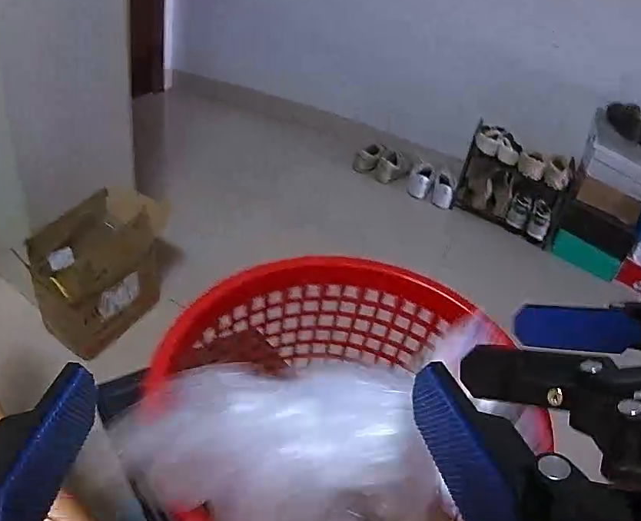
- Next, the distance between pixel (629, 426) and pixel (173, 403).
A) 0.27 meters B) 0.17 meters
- B)
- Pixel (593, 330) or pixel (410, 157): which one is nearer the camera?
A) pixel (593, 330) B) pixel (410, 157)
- A)
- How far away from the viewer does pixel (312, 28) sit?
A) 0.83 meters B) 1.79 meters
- B)
